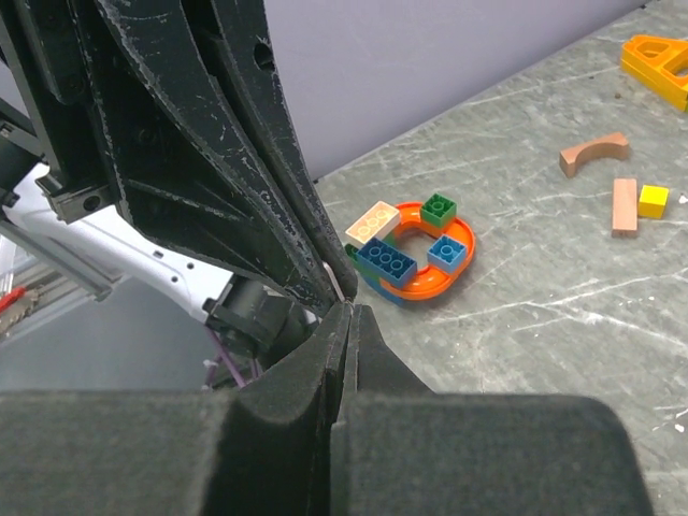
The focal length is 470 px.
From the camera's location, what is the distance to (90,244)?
0.435m

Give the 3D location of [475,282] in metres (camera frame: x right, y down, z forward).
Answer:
(0.152, 0.028, 0.532)

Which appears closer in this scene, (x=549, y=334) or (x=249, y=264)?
(x=249, y=264)

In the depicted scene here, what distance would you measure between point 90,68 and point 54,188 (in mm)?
50

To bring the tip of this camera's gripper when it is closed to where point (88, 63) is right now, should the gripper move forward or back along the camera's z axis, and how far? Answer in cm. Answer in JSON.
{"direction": "back", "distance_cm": 2.2}

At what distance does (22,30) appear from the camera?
12.6 centimetres

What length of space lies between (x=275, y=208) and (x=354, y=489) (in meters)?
0.115

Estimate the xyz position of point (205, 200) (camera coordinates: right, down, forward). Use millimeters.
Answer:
(-45, -19, 154)

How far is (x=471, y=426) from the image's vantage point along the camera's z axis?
3.2 cm

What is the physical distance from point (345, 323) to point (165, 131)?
0.284 ft

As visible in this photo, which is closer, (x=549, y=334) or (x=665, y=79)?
(x=549, y=334)

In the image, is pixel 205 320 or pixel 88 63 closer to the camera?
pixel 88 63

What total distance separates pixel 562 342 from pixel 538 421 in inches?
18.94

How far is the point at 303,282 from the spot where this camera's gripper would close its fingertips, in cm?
1.8

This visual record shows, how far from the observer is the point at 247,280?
455 mm

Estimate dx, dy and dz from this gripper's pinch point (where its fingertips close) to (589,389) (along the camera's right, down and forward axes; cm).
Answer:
(22.9, 10.6, 27.6)

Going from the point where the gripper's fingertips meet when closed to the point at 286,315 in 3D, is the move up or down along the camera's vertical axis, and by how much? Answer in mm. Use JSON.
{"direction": "down", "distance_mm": 40}

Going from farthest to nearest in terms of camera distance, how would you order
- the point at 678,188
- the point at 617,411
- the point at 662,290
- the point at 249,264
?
1. the point at 678,188
2. the point at 662,290
3. the point at 617,411
4. the point at 249,264

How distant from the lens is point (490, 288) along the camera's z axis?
52.0 cm

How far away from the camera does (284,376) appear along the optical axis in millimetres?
87

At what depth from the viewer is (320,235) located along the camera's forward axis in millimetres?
147

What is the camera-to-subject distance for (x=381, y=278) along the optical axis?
52.6cm

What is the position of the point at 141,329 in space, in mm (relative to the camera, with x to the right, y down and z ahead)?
(-283, 100, 667)

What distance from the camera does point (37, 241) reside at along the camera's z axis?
25.21 inches

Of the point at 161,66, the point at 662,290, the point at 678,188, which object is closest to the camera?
the point at 161,66

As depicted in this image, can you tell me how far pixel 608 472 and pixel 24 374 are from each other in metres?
0.840

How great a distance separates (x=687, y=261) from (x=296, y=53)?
0.525 meters
